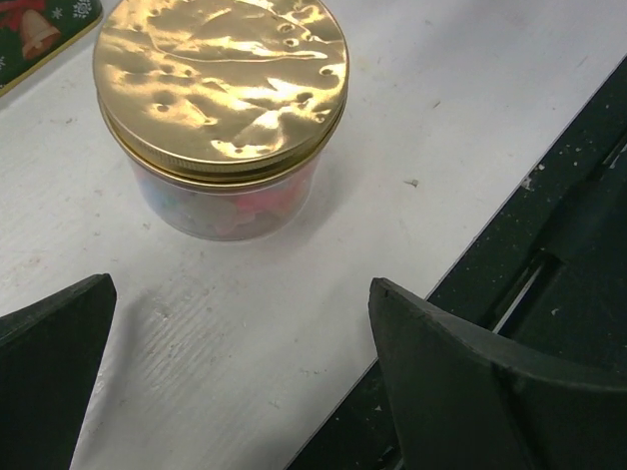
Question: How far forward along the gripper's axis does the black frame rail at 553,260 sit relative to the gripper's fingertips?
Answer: Close to 3.6 cm.

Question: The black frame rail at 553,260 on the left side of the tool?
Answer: nope

